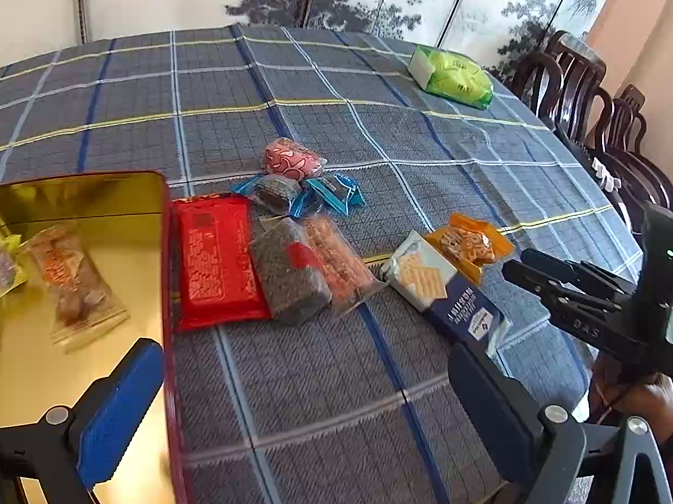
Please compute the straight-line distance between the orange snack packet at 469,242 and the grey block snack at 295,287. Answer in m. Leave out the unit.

0.165

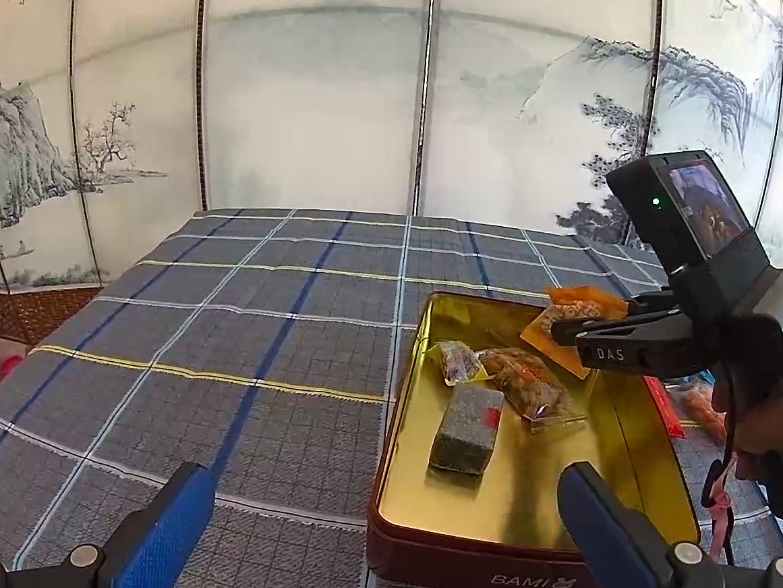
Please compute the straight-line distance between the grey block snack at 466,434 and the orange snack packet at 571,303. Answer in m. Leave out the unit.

0.125

